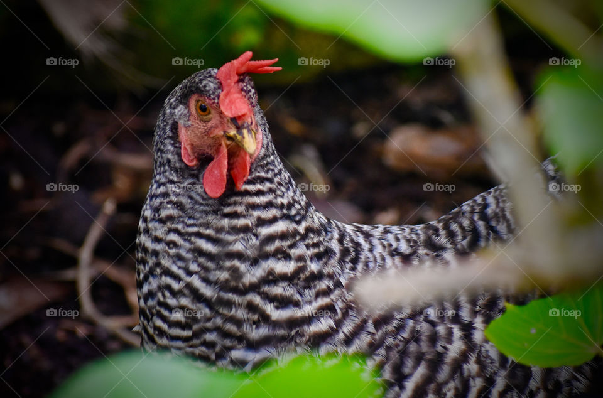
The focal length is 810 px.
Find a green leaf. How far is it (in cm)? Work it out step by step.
Pixel: (315, 379)
Endpoints: (237, 392), (376, 375)
Span in pixels = sqrt((376 - 237)^2 + (392 - 375)^2) = 140 px
True span: about 6.5 cm
Depth = focal length * true span / span in pixels = 810 * 6.5 / 140 = 37.6 cm
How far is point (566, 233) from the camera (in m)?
0.469
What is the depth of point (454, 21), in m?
0.371
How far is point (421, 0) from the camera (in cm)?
37.7
